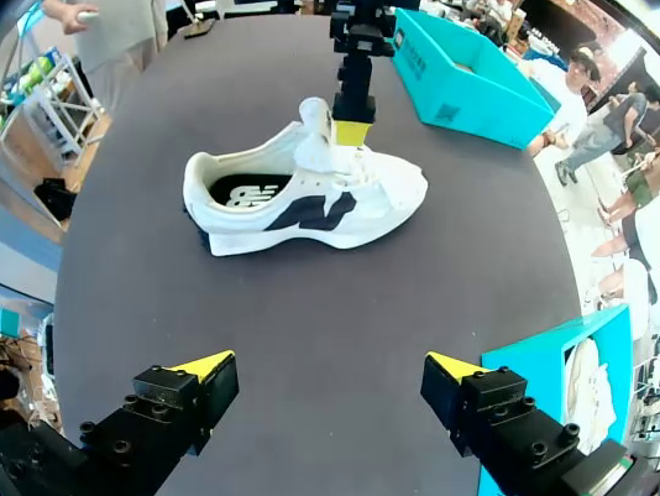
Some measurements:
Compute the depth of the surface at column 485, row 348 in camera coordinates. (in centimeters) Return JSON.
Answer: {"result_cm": 29.6}
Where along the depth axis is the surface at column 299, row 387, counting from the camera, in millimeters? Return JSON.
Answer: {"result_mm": 255}
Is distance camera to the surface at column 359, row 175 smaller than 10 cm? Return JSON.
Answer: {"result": false}
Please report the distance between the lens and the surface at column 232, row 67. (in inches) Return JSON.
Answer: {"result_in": 17.4}
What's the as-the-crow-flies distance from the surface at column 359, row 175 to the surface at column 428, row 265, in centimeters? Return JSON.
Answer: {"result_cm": 15.7}
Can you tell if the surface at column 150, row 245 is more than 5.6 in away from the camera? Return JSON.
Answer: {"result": true}
